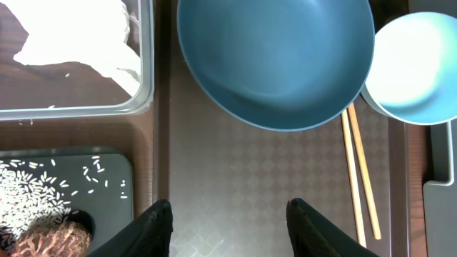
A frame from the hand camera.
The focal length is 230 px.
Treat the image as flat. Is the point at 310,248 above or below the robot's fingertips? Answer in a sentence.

The point at 310,248 appears below the robot's fingertips in the image.

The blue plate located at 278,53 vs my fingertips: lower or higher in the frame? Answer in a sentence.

The blue plate located at 278,53 is higher in the frame.

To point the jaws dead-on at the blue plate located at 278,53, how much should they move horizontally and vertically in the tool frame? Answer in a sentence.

You'd move 2.2 inches to the right and 1.3 inches up.

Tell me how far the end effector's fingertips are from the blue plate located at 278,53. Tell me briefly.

approx 8.7 inches

